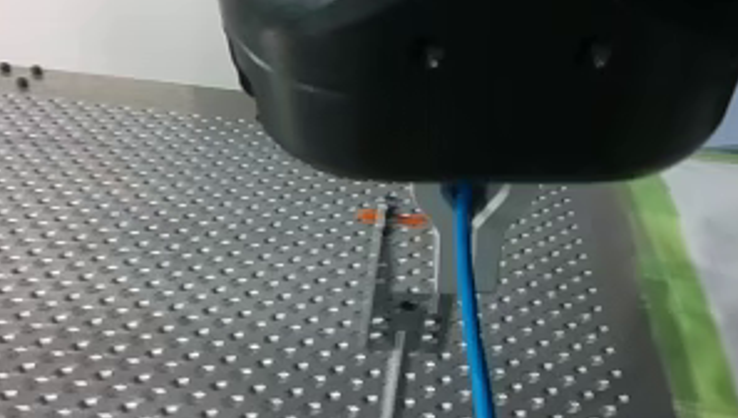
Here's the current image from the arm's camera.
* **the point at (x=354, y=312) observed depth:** 46.2cm
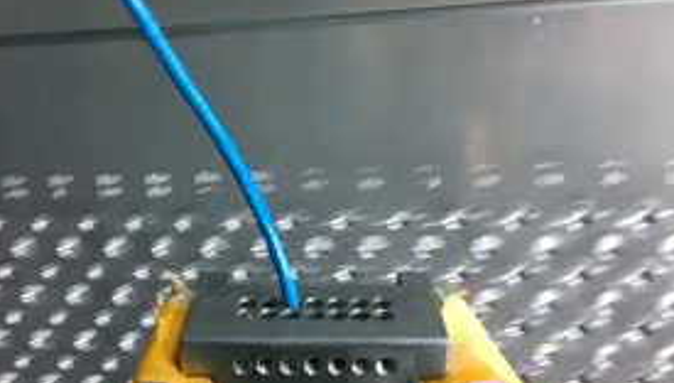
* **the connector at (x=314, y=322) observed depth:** 11.7cm
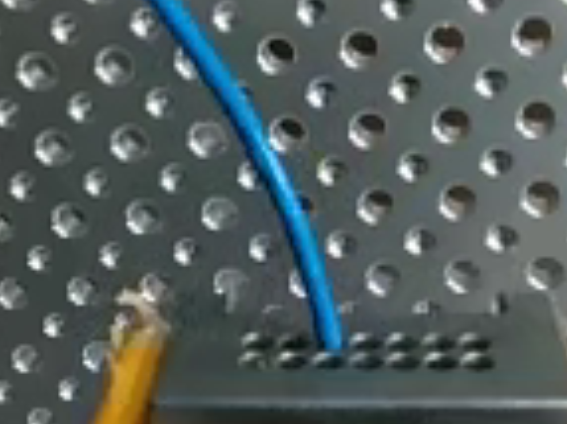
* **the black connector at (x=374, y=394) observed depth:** 11.5cm
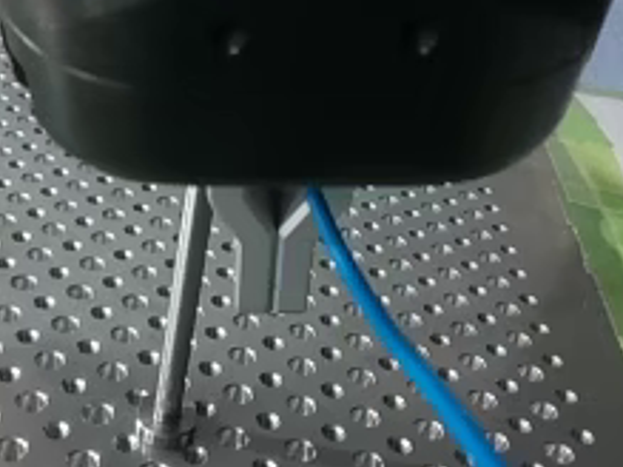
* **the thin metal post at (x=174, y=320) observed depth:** 22.7cm
